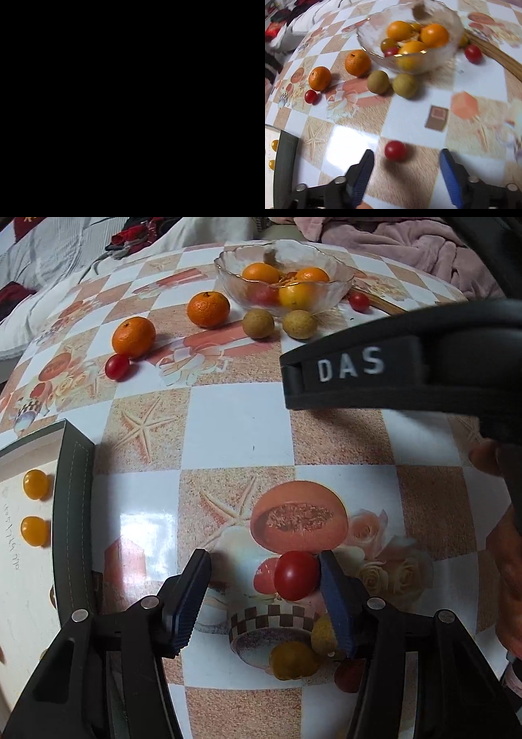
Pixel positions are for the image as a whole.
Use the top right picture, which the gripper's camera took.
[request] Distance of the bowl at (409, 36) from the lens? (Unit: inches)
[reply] Its depth is about 6.7 in.
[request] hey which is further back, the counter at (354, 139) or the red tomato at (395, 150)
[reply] The counter.
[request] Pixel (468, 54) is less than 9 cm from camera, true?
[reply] no
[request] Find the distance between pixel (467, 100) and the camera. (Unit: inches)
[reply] 5.2 in from the camera.
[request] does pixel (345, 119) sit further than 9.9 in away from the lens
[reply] no
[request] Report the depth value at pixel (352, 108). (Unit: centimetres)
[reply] About 17.2 cm.
